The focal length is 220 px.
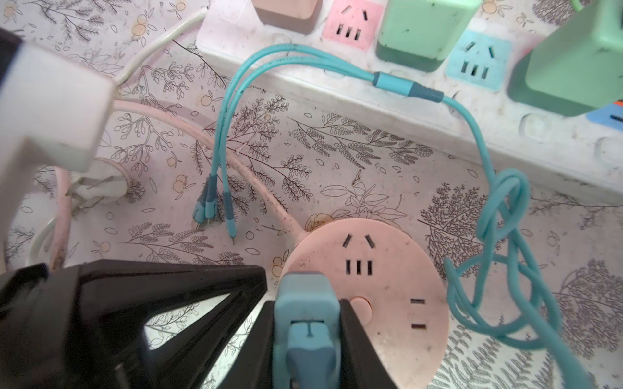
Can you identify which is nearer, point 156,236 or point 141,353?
point 141,353

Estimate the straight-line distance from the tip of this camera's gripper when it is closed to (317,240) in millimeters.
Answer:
44

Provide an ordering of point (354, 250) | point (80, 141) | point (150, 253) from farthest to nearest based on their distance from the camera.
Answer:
1. point (150, 253)
2. point (354, 250)
3. point (80, 141)

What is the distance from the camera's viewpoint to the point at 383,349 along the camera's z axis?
123 mm

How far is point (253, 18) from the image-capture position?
0.15 m

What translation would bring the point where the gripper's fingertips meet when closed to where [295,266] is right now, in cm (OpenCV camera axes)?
(-0.6, -0.7, 3.7)

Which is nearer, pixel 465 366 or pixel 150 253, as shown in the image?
pixel 465 366

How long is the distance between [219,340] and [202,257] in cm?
7.2

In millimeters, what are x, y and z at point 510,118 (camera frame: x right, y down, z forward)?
(124, -41, 133)

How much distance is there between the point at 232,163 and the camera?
6.68 inches

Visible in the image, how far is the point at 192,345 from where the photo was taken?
10.7 centimetres

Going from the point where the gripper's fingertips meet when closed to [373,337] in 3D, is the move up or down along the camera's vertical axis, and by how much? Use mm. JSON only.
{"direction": "down", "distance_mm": 28}

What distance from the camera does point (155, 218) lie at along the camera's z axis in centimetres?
17.3

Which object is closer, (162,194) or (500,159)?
(500,159)

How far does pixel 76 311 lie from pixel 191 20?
20.0 centimetres

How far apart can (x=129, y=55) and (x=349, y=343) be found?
26.3 centimetres

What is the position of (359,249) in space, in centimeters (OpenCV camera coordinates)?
(3.1, 3.3, 13.0)

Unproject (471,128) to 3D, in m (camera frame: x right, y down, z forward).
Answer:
(0.100, -0.035, 0.133)

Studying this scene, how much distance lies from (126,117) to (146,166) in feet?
0.15

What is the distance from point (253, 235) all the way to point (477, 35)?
7.81 inches

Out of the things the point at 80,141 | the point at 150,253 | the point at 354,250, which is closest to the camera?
the point at 80,141

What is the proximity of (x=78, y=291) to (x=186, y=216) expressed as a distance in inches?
3.98

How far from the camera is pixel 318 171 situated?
0.551ft

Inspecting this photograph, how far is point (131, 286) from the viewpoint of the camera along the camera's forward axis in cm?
7.9

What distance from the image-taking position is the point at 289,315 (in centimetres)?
8.1

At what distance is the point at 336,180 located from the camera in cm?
16.6

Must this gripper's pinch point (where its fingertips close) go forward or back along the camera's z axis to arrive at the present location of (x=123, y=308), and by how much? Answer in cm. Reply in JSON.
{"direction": "back", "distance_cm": 2.1}
